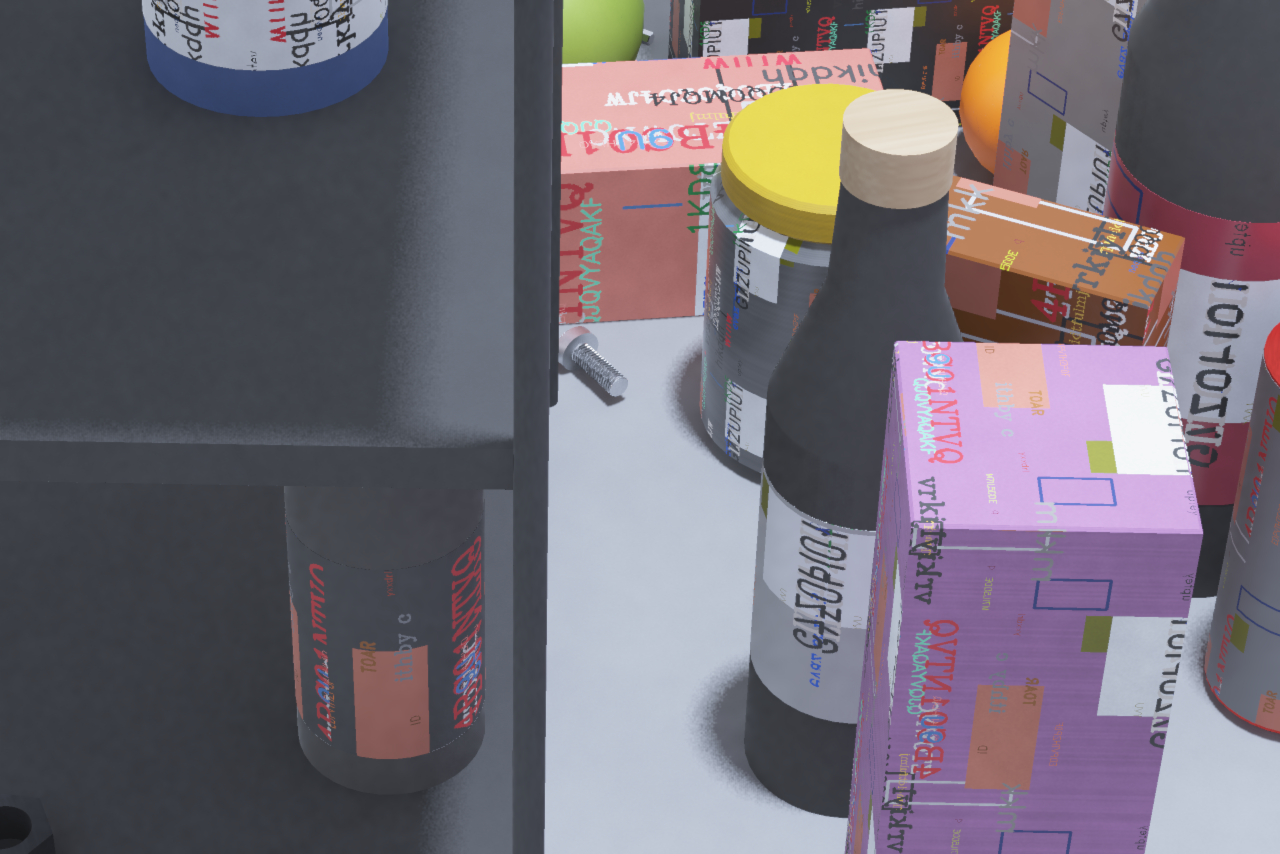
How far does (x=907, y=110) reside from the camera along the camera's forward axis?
2.812 feet

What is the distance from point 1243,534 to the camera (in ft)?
3.201

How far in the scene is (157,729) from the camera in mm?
982

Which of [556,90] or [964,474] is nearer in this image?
[964,474]

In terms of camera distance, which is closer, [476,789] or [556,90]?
[476,789]

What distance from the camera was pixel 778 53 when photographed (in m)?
1.172

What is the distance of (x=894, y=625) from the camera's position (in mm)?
795

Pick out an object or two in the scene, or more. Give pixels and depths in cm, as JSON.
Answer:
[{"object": "bolt", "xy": [588, 359], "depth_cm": 112.6}]

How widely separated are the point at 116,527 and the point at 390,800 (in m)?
0.150

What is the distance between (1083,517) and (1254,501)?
21.7 centimetres

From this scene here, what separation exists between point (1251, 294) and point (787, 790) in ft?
0.664

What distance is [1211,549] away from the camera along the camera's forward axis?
1.043 m

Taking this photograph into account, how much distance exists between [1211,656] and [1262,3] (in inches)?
8.26

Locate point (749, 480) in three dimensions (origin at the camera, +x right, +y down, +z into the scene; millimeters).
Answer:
(37, 18, 1095)

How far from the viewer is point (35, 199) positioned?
850 mm

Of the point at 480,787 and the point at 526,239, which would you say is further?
the point at 480,787

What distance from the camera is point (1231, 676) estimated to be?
1005 millimetres

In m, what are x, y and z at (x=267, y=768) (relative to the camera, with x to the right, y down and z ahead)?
(-0.110, 0.101, 0.971)
